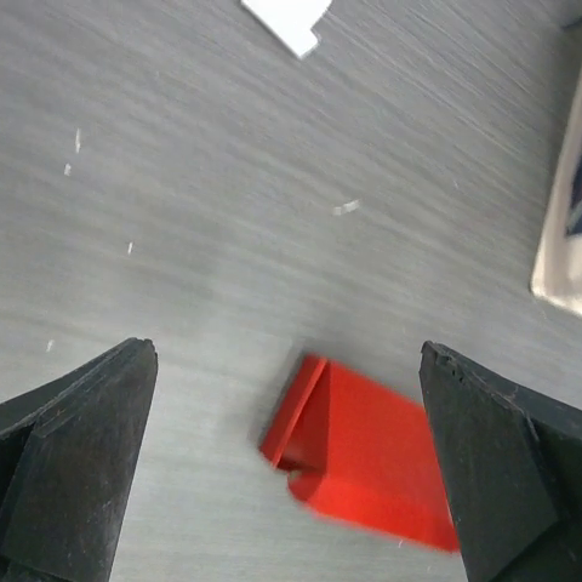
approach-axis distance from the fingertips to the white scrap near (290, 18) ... 26.1 centimetres.
